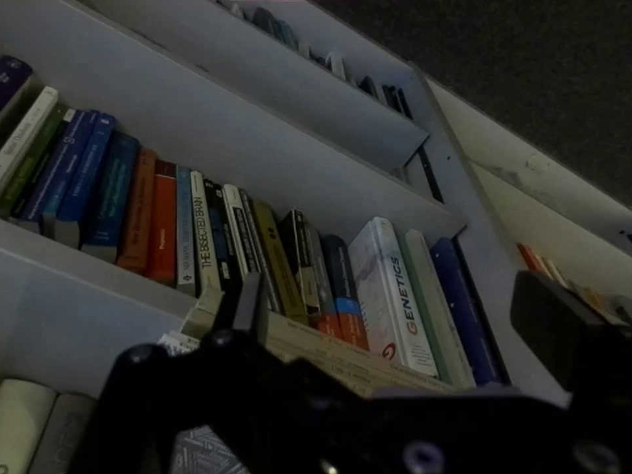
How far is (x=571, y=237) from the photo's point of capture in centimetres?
115.9

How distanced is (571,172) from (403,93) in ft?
2.13

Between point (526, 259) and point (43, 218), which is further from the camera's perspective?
point (526, 259)

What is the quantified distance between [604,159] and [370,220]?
1223mm

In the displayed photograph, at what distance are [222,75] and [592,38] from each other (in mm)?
1083

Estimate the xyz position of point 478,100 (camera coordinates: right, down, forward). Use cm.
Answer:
(50.5, -42.7, 142.0)

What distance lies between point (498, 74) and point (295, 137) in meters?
0.99

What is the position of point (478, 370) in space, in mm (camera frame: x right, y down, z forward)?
(195, 160, 548)

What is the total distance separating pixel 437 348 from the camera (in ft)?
1.83

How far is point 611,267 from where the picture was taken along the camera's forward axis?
121.6 centimetres

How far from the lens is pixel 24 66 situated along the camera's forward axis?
0.58 m

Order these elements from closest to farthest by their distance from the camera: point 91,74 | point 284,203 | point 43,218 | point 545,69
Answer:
point 43,218
point 91,74
point 284,203
point 545,69

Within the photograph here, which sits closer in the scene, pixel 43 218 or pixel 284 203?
pixel 43 218

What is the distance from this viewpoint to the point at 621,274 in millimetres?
1231

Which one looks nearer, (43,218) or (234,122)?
(43,218)

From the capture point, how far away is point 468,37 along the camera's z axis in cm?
131.1

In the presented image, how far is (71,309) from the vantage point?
302 millimetres

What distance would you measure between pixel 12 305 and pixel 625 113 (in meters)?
1.70

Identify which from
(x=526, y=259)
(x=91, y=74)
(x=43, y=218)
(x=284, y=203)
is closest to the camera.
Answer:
(x=43, y=218)

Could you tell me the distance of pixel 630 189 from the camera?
1.61 meters

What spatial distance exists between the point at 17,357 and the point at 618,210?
1780mm

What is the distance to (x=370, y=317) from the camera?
0.62 m

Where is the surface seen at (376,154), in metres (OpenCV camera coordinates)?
(0.137, -0.187, 1.023)
